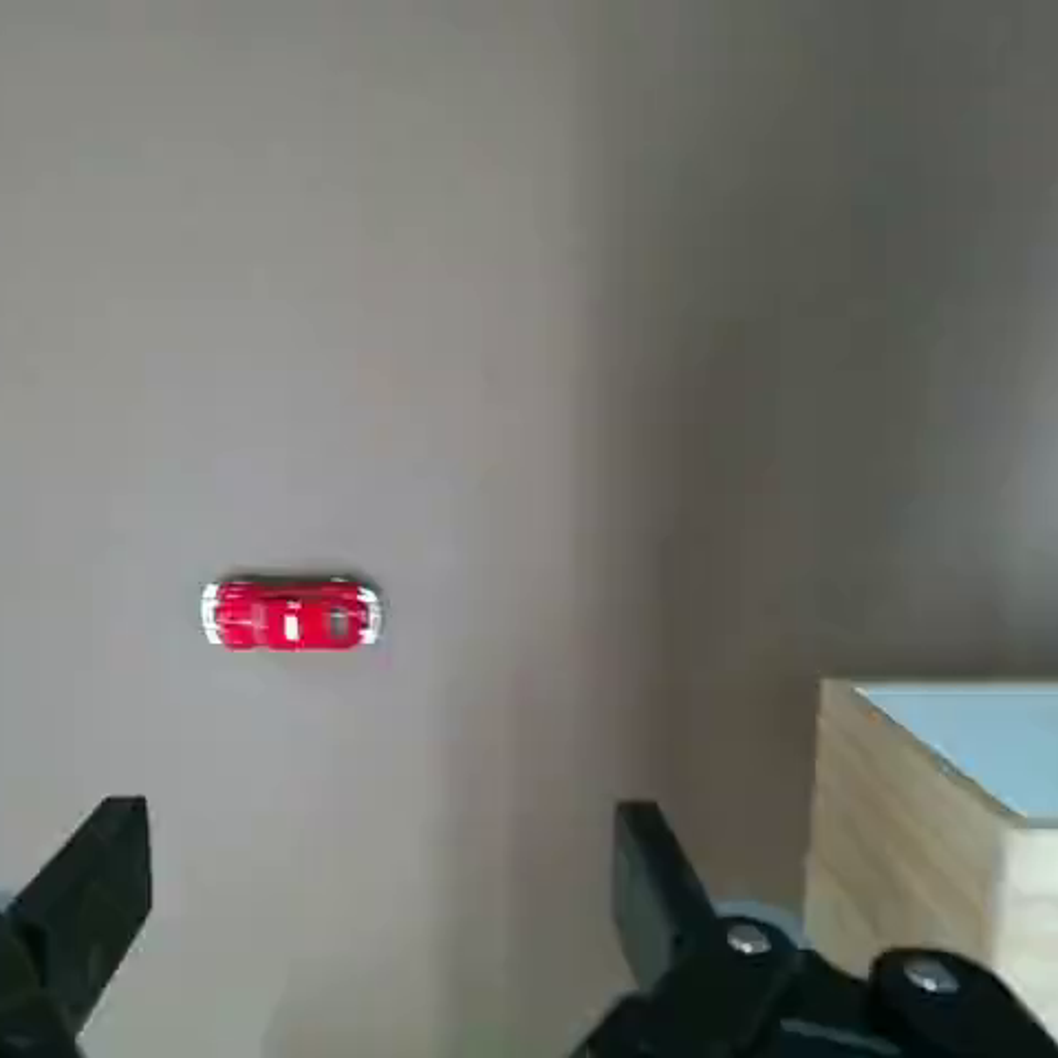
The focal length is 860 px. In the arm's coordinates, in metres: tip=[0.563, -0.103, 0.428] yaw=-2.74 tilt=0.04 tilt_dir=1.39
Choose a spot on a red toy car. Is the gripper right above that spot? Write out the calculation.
Red toy car: pixel (274, 616)
Spot straight below the gripper: (442, 517)
Offset right in the image ≈ -0.110 m
Offset up in the image ≈ -0.062 m
Image right, in the arm's axes = (cos(yaw), sin(yaw)) = (cos(-2.74), sin(-2.74)) = (-0.920, -0.391)
Image up, in the arm's axes = (-sin(yaw), cos(yaw)) = (0.391, -0.920)
Move = offset right × image right + offset up × image up = -0.110 × (-0.920, -0.391) + (-0.062) × (0.391, -0.920) = (0.077, 0.100) m
New position = tip + move = (0.563, -0.103) + (0.077, 0.100) = (0.640, -0.003) m
Distance to move = √(0.077² + 0.100²) = 0.126 m
Lined up (within 0.02 m)? 0.126 ≥ 0.02, so no
